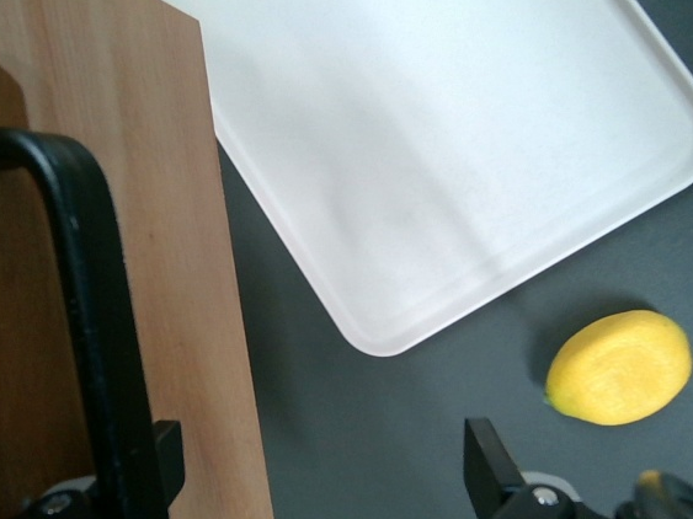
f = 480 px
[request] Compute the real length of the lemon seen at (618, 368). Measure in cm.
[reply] 8.5 cm
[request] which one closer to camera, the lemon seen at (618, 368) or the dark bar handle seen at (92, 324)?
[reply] The dark bar handle
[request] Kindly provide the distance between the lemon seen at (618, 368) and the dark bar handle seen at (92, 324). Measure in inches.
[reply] 10.9 in
